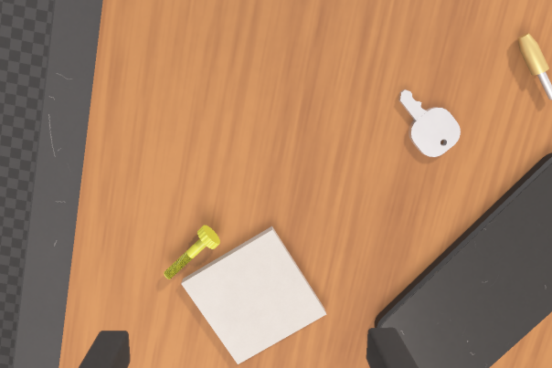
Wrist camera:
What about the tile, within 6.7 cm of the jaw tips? No
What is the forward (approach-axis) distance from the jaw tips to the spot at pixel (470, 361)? 10.4 cm
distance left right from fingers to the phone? Right 14.2 cm
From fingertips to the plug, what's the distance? 21.2 cm
